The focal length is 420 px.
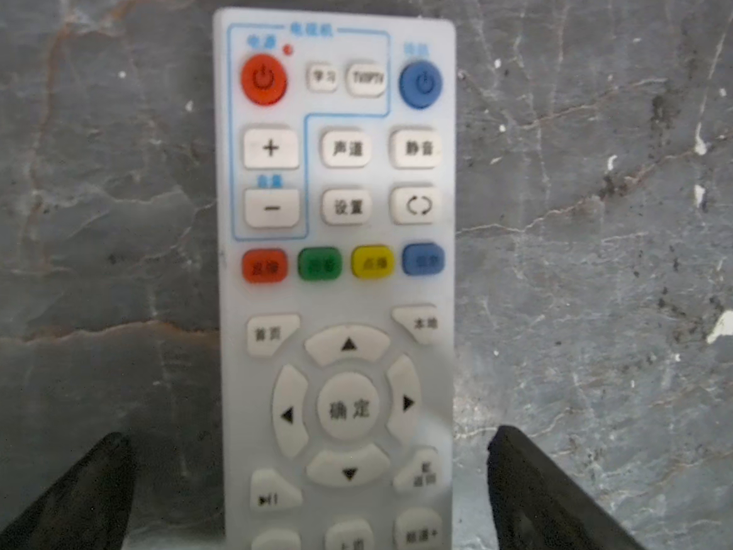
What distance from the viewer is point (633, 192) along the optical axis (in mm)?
123

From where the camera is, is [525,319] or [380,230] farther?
[525,319]

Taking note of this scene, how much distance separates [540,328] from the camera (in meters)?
0.123

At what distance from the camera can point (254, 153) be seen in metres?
0.075

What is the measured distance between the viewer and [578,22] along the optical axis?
10.9 centimetres

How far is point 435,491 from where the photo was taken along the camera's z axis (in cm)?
9.6

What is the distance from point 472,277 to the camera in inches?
4.48

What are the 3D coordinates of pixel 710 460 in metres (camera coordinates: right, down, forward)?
(0.101, 0.050, 0.149)

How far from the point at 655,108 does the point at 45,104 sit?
15.0 cm

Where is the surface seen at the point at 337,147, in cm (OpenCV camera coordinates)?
(-0.6, -2.3, 8.0)

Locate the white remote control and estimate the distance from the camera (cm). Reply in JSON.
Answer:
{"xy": [336, 254], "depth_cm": 8.2}

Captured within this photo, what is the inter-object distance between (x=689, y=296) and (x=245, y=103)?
0.438 feet

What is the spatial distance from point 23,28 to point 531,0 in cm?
11.6

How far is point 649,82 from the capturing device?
0.118 metres

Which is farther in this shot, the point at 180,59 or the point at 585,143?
the point at 585,143

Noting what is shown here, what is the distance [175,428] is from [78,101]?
0.235 feet

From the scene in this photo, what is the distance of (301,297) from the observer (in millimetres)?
82

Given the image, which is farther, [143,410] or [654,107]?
[654,107]
